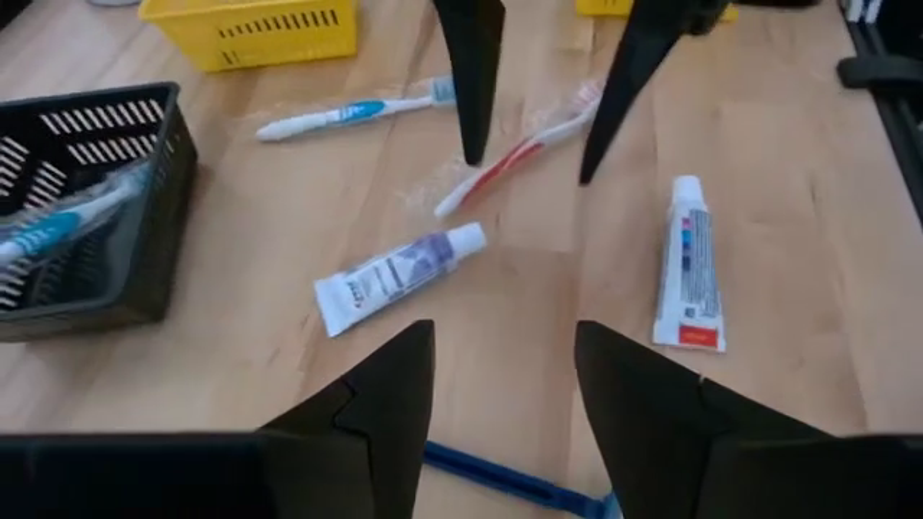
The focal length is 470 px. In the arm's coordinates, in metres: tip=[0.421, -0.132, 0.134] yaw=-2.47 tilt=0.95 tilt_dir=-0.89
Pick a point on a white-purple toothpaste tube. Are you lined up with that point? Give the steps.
White-purple toothpaste tube: pixel (397, 277)
Spot straight below the gripper: (493, 461)
Offset right in the image ≈ -0.050 m
Offset up in the image ≈ 0.091 m
Image right, in the arm's axes = (cos(yaw), sin(yaw)) = (cos(-2.47), sin(-2.47)) = (-0.783, -0.622)
Image up, in the arm's axes = (-sin(yaw), cos(yaw)) = (0.622, -0.783)
Move = offset right · image right + offset up · image up = -0.050 · (-0.783, -0.622) + 0.091 · (0.622, -0.783) = (0.096, -0.040) m
New position = tip + move = (0.421, -0.132) + (0.096, -0.040) = (0.517, -0.172) m
Length of the move = √(0.096² + (-0.040)²) = 0.104 m
Lined up (within 0.02 m)? 0.104 ≥ 0.02, so no
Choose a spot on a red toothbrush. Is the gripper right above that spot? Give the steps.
Red toothbrush: pixel (521, 144)
Spot straight below the gripper: (493, 461)
Offset right in the image ≈ 0.023 m
Offset up in the image ≈ 0.190 m
Image right, in the arm's axes = (cos(yaw), sin(yaw)) = (cos(-2.47), sin(-2.47)) = (-0.783, -0.622)
Image up, in the arm's axes = (-sin(yaw), cos(yaw)) = (0.622, -0.783)
Move = offset right · image right + offset up · image up = 0.023 · (-0.783, -0.622) + 0.190 · (0.622, -0.783) = (0.100, -0.163) m
New position = tip + move = (0.421, -0.132) + (0.100, -0.163) = (0.521, -0.295) m
Length of the move = √(0.100² + (-0.163)²) = 0.191 m
Lined up (within 0.02 m)? 0.191 ≥ 0.02, so no
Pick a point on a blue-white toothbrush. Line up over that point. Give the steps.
Blue-white toothbrush: pixel (354, 111)
Spot straight below the gripper: (493, 461)
Offset right in the image ≈ -0.091 m
Offset up in the image ≈ 0.227 m
Image right, in the arm's axes = (cos(yaw), sin(yaw)) = (cos(-2.47), sin(-2.47)) = (-0.783, -0.622)
Image up, in the arm's axes = (-sin(yaw), cos(yaw)) = (0.622, -0.783)
Move = offset right · image right + offset up · image up = -0.091 · (-0.783, -0.622) + 0.227 · (0.622, -0.783) = (0.212, -0.121) m
New position = tip + move = (0.421, -0.132) + (0.212, -0.121) = (0.633, -0.253) m
Length of the move = √(0.212² + (-0.121)²) = 0.244 m
Lined up to begin with (within 0.02 m)? 0.244 ≥ 0.02, so no
